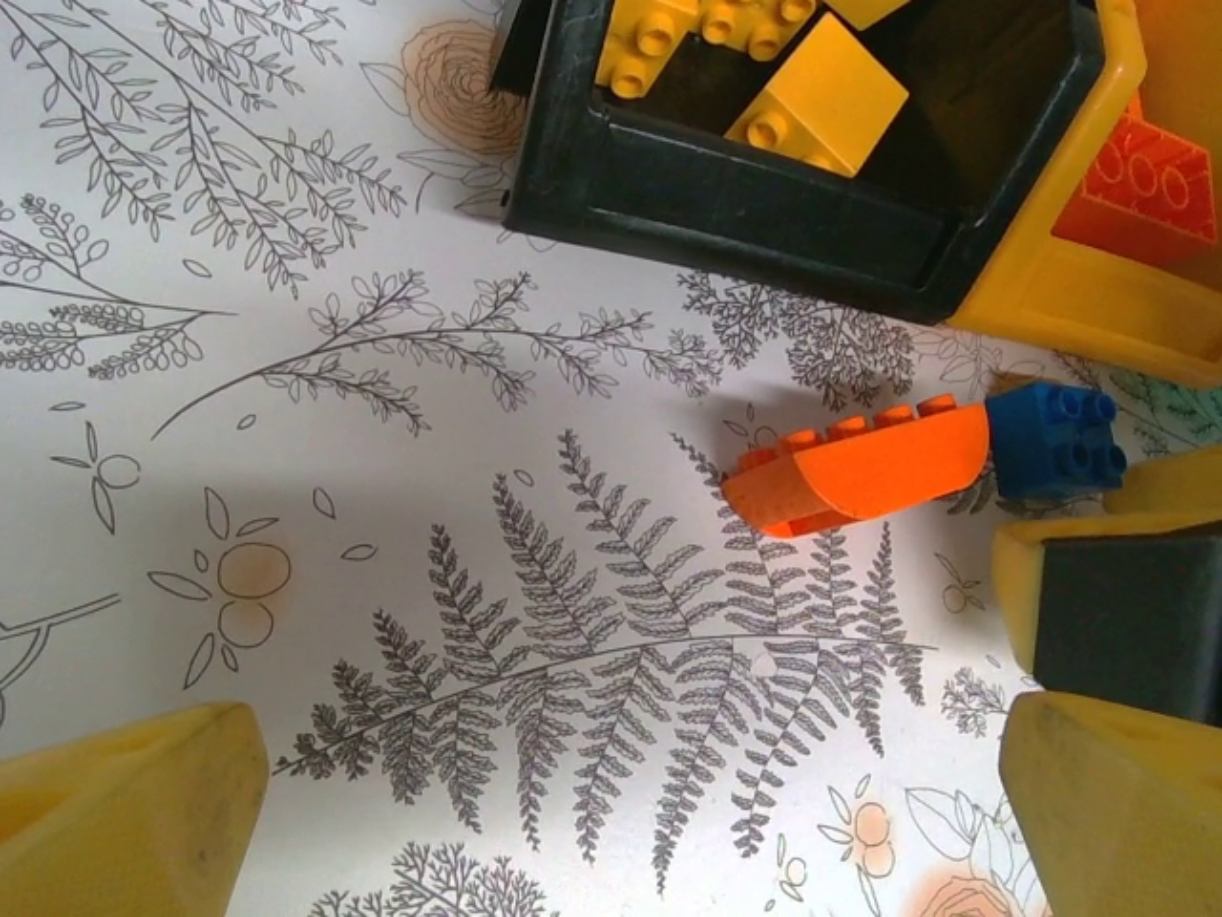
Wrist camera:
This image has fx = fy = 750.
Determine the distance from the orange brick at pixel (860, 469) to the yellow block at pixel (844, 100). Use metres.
0.097 metres
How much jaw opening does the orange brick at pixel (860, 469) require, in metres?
0.024 metres
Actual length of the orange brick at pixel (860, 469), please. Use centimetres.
6.7 centimetres
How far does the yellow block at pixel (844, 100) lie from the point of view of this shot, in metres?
0.191 metres
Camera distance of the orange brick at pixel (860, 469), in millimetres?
169 millimetres
